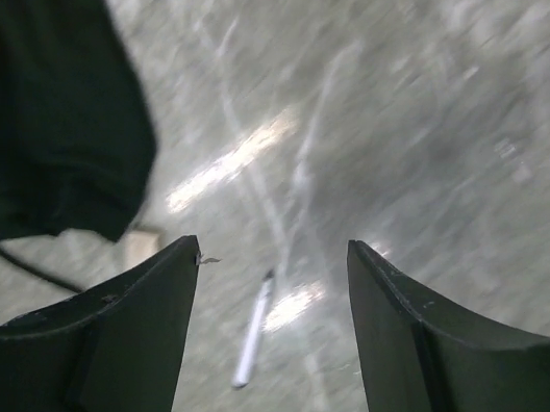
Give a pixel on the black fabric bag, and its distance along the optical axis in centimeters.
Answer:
(41, 103), 26.4 centimeters

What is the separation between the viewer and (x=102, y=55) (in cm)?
25.8

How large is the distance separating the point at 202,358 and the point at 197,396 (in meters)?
0.031

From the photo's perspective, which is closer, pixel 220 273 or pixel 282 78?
pixel 282 78

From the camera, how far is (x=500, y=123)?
241 mm

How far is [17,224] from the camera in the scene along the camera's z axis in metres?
0.262

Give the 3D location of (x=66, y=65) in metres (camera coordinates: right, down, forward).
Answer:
(-0.132, -0.089, 0.258)

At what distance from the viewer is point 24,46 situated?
25.8cm

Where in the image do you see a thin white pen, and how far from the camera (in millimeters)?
(253, 333), 279 millimeters

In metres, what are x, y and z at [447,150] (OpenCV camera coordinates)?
(0.107, -0.035, 0.248)

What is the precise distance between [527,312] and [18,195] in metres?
0.330

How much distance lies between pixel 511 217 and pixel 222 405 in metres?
0.238

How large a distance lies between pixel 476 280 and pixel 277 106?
17.0 centimetres

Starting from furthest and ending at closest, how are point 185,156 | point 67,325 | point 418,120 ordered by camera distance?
point 185,156, point 418,120, point 67,325

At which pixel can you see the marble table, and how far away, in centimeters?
(457, 103), 24.3 centimeters

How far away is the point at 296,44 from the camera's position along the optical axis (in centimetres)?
25.1

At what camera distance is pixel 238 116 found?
26.3 cm

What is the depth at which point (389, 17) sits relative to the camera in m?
0.240

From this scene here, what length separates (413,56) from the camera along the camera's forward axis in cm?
24.2

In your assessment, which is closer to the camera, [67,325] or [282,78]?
[67,325]
